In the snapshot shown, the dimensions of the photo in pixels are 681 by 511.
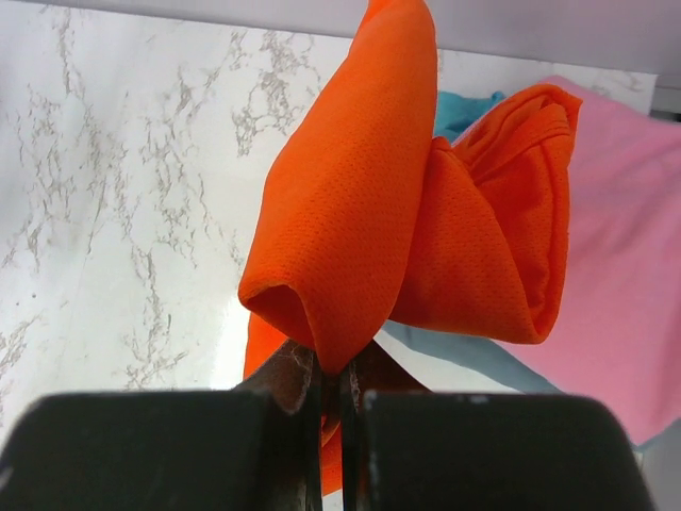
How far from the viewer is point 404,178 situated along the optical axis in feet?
0.357

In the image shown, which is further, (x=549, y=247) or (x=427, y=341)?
(x=427, y=341)

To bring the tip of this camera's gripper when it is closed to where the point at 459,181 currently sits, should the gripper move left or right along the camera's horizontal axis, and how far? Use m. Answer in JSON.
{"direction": "right", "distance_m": 0.036}

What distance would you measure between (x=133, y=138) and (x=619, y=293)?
466 millimetres

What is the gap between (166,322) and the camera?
42.6 cm

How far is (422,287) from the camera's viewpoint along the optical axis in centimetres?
12.0

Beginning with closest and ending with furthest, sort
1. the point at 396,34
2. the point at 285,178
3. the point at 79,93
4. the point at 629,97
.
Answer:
the point at 285,178
the point at 396,34
the point at 629,97
the point at 79,93

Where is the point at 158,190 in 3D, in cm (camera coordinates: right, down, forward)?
(-19.2, -7.1, 44.0)

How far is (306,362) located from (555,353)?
0.742 ft

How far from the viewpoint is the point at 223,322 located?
415 millimetres

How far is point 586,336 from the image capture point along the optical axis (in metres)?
0.252

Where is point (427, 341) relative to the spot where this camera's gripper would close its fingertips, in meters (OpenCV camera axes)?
(0.075, 0.050, 0.197)

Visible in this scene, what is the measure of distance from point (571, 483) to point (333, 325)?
0.065m

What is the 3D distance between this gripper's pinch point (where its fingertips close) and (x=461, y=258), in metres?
0.053

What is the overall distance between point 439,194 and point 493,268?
0.026m

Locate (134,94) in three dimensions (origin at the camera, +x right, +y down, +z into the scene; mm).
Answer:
(-225, -179, 454)

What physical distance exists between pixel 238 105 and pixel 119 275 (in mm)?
219

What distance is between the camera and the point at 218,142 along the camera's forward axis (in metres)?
0.432

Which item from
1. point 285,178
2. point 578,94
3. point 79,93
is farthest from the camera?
point 79,93

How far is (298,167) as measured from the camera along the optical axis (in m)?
0.110

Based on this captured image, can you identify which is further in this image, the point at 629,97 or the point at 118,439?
the point at 629,97

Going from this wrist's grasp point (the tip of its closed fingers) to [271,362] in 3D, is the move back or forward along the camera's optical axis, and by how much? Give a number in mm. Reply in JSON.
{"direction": "back", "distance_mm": 55}

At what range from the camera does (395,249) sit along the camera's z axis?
0.342 feet

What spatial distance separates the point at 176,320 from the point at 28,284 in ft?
0.609

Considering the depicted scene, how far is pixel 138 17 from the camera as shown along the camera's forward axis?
1.515ft

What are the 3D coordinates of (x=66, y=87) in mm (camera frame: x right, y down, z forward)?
(-311, -193, 470)

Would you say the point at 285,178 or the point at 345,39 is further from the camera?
the point at 345,39
